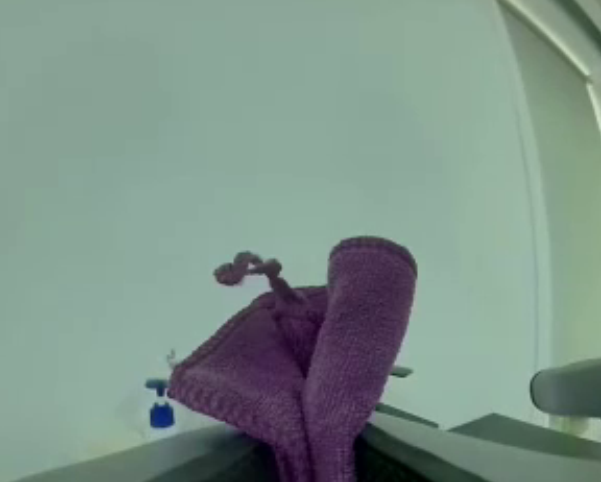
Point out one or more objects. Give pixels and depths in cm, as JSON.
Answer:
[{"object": "purple cloth", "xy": [330, 407], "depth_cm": 8.6}]

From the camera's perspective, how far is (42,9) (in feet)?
1.21

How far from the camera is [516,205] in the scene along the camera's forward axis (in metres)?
0.75

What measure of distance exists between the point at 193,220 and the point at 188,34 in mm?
325

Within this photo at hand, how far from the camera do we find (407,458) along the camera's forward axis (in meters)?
0.07

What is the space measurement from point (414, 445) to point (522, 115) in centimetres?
109.6

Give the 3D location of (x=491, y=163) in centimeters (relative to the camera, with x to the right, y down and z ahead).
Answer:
(48.4, -20.0, 72.3)

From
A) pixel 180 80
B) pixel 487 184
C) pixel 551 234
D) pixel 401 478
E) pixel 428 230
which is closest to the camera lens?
pixel 401 478

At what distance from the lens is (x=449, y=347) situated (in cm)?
59.8

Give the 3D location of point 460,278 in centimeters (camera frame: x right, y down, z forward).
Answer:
(34.1, 7.8, 62.8)

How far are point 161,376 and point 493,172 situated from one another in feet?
2.75

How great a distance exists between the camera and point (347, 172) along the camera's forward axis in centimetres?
55.0

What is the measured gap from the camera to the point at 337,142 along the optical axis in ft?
1.80

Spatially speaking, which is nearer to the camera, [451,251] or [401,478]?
[401,478]

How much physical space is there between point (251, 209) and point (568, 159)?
1330mm

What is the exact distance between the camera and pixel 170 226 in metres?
0.42

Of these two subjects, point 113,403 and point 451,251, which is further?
point 451,251

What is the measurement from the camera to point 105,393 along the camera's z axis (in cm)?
35.4
